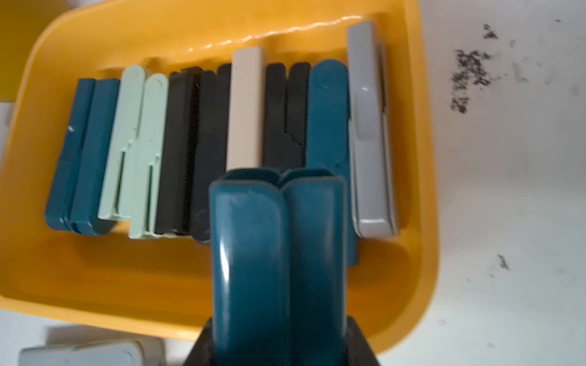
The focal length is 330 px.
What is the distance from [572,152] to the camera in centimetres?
21.6

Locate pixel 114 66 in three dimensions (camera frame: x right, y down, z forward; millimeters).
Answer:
(-197, -121, 347)

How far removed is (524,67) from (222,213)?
0.254 metres

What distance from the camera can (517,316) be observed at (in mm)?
214

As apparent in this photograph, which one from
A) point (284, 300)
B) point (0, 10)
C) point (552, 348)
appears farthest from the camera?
point (0, 10)

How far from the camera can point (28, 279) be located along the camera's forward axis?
0.932 feet

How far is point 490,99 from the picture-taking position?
0.774ft

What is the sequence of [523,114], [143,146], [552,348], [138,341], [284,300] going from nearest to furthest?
[284,300]
[552,348]
[523,114]
[138,341]
[143,146]

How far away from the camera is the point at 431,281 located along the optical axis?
166 millimetres

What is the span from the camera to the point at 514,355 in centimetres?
21.3

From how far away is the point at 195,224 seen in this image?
0.841ft

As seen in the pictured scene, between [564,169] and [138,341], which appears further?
[138,341]

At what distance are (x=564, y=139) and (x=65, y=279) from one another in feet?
1.335

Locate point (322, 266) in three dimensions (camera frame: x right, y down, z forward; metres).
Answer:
(0.006, 0.017, 0.075)

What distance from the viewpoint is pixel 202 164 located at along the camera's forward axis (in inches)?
10.31

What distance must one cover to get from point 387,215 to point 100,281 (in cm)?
25.8

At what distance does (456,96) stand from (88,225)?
321 millimetres

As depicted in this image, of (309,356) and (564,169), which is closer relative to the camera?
(309,356)

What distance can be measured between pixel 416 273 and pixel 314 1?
0.671ft

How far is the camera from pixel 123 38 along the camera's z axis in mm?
315

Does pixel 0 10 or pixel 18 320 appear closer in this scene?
pixel 0 10

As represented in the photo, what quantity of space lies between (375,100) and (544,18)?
0.136 meters

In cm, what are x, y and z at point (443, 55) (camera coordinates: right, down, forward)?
(11.6, -9.2, 25.1)
